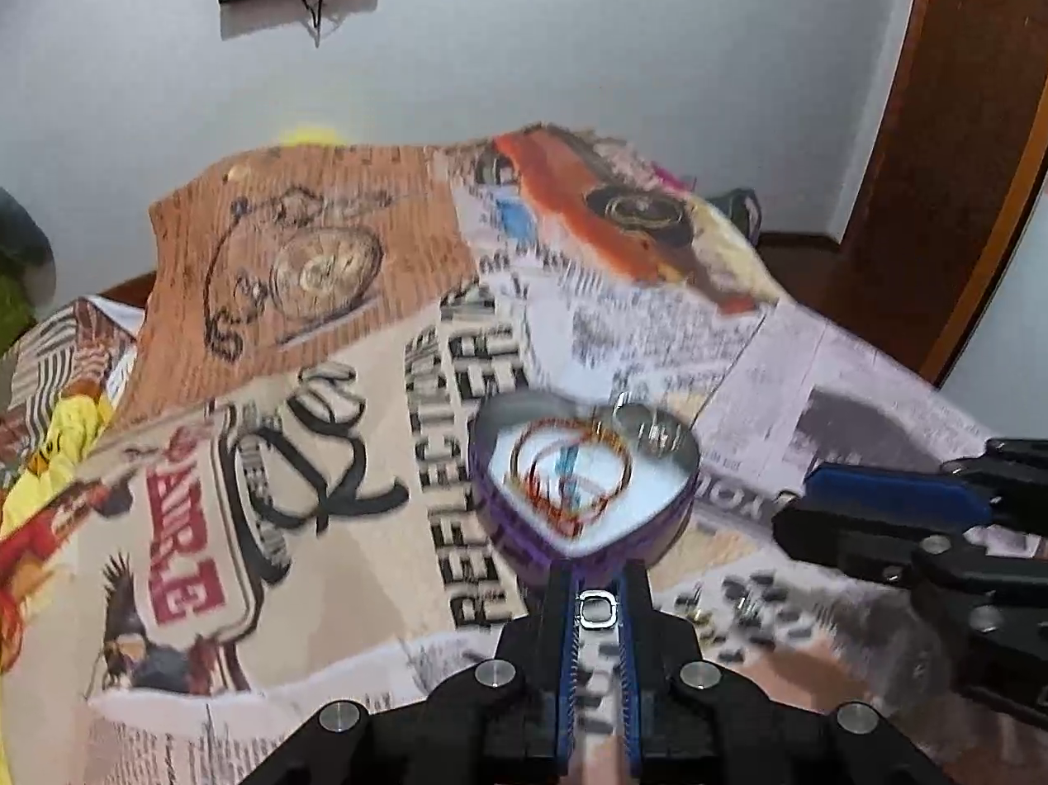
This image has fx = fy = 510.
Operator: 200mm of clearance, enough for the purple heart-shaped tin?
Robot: yes
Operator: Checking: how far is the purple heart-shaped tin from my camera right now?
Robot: about 184mm
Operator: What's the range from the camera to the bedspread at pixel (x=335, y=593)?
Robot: about 177mm
